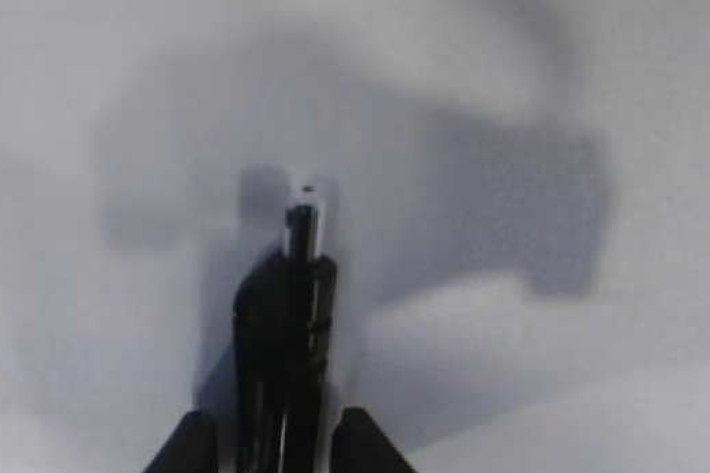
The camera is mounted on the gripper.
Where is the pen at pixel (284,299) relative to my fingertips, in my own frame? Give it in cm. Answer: Travel 0.2 centimeters to the right, 3.1 centimeters up and 1.0 centimeters back.
